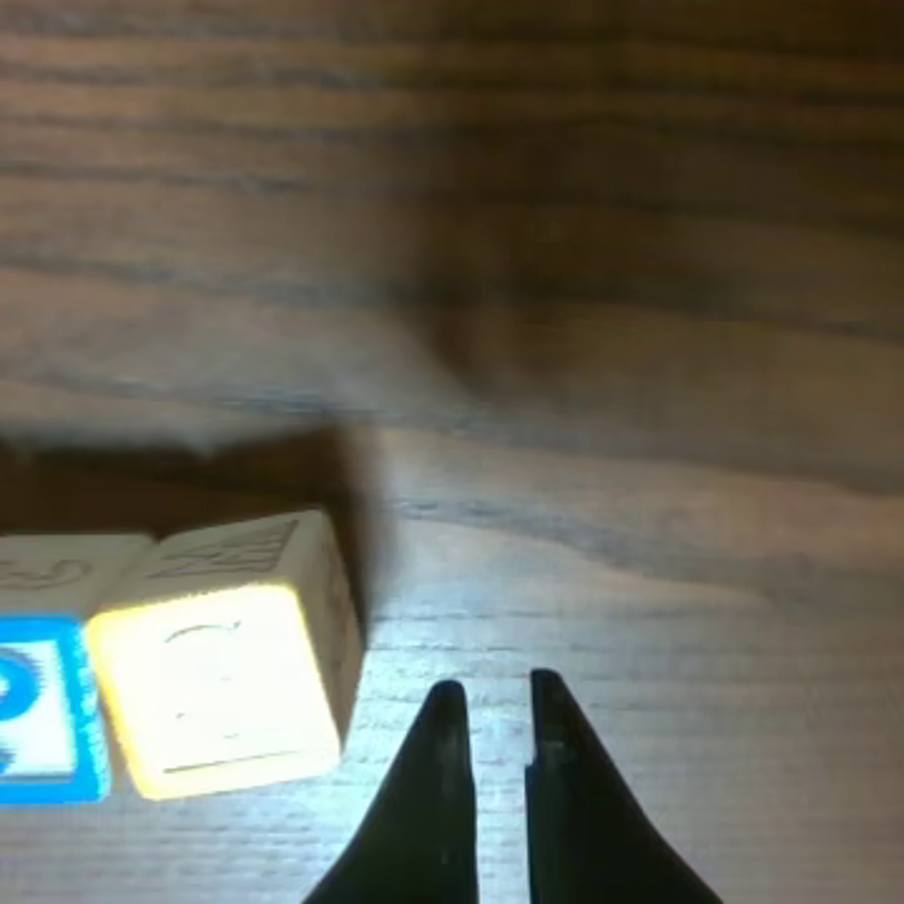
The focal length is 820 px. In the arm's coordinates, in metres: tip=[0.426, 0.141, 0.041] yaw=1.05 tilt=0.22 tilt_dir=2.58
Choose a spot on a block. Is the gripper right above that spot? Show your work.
Block: pixel (222, 639)
Going straight down, the gripper lands at: (472, 592)
Gap right in the picture ~ -0.034 m
Gap up in the picture ~ 0.006 m, after correcting for the viewing angle (in raw pixels, the point is below the landing spot)
Picture right, in the arm's axes = (cos(yaw), sin(yaw)) = (cos(1.05), sin(1.05)) = (0.498, 0.867)
Picture up, in the arm's axes = (-sin(yaw), cos(yaw)) = (-0.867, 0.498)
Move = gap right * picture right + gap up * picture up = -0.034 * (0.498, 0.867) + 0.006 * (-0.867, 0.498) = (-0.022, -0.026) m
New position = tip + move = (0.426, 0.141) + (-0.022, -0.026) = (0.404, 0.115) m
Length of the move = sqrt((-0.022)**2 + (-0.026)**2) = 0.034 m
Lined up (within 0.02 m)? 0.034 >= 0.02, so no
